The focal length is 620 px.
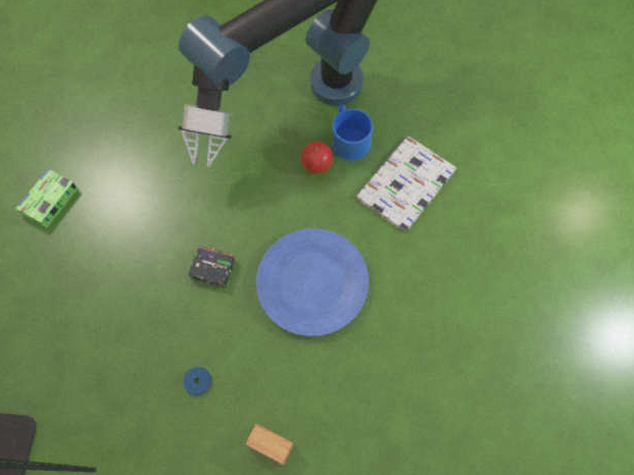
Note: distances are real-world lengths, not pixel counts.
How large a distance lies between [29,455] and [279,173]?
76.9 centimetres

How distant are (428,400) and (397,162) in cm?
53.3

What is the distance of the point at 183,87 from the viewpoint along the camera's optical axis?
4.996 feet

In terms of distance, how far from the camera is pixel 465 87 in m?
1.51

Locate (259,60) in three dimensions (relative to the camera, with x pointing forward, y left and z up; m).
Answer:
(1.549, 0.143, 0.444)

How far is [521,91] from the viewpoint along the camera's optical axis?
1.51 meters

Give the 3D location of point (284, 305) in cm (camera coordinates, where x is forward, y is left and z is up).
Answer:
(131.0, 6.9, -14.3)

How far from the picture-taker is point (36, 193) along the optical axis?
4.543 ft

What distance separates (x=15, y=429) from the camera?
1.22m

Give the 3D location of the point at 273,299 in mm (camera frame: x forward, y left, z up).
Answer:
(1311, 92, -130)

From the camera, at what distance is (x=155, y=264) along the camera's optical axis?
135.5cm

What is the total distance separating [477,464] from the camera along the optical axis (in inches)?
47.07

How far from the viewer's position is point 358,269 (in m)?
1.33

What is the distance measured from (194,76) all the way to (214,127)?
108 millimetres

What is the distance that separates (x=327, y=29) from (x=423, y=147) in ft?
1.14

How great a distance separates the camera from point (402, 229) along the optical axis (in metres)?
1.37

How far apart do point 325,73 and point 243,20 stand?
285 millimetres
